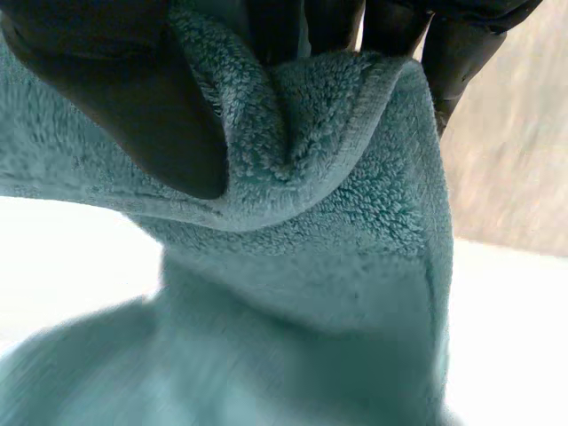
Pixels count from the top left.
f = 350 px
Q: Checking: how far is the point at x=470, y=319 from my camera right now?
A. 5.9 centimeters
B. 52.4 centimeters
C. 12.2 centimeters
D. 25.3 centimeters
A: D
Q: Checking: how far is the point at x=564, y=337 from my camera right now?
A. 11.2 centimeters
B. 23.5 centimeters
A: B
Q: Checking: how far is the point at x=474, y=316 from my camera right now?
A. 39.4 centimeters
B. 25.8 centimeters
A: B
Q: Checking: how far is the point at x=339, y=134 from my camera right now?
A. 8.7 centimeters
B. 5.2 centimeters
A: A
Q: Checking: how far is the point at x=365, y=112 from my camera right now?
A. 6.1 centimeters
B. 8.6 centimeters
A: B
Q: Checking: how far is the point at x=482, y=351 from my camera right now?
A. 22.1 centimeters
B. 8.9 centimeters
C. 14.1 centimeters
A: A
